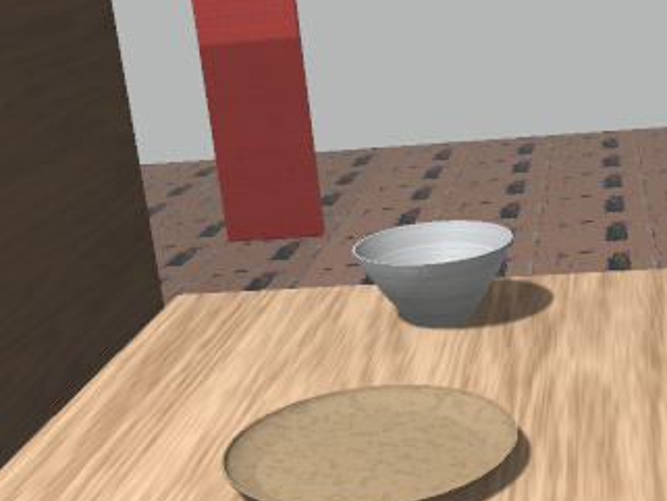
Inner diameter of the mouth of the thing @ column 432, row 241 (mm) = 96 millimetres
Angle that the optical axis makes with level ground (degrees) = 15°
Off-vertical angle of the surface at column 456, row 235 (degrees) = 27°
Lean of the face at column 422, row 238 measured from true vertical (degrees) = 27°
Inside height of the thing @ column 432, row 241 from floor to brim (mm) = 47 millimetres
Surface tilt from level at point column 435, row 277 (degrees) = 62°
